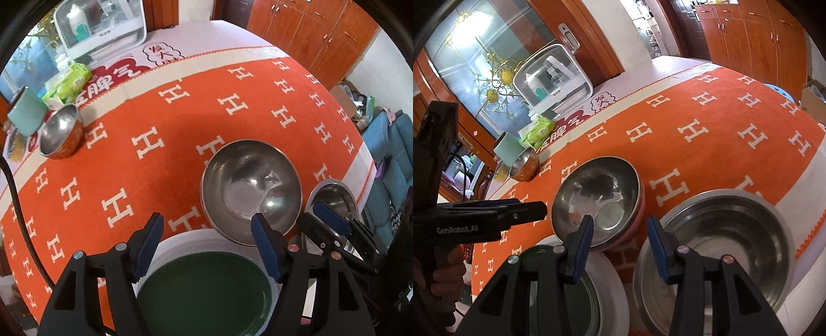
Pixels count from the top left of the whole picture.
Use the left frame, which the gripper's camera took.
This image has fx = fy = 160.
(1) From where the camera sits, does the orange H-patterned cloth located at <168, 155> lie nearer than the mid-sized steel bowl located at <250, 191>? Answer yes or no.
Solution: no
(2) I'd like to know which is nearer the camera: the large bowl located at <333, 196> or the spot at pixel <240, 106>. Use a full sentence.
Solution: Looking at the large bowl located at <333, 196> and the spot at pixel <240, 106>, the camera sits closer to the large bowl located at <333, 196>.
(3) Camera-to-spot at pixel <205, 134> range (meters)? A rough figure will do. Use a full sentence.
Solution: Along the camera's viewing axis, the spot at pixel <205, 134> is 0.25 m out.
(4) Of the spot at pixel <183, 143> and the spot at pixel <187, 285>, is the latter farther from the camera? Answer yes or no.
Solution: no
